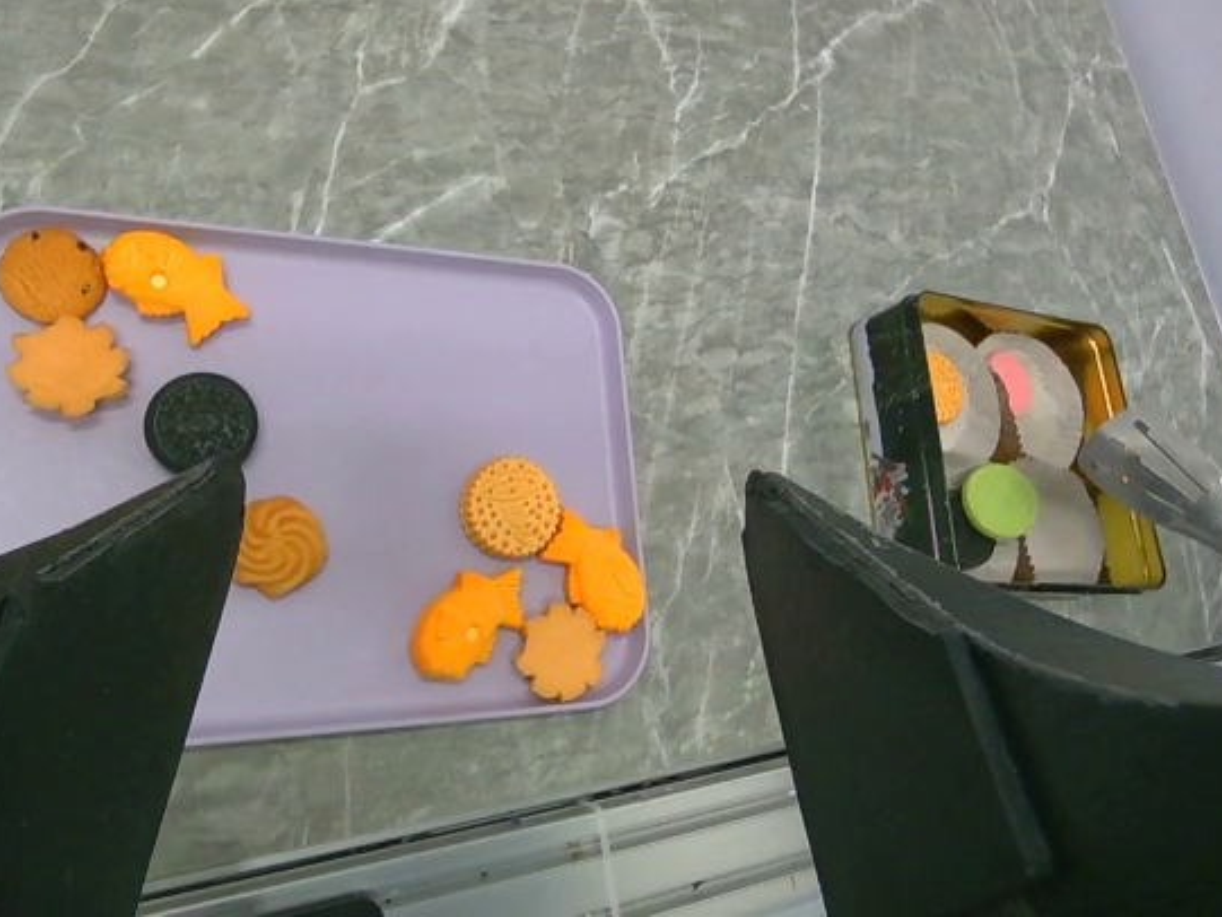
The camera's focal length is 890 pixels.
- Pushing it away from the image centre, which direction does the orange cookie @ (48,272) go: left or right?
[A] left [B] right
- A
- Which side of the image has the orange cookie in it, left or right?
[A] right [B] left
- B
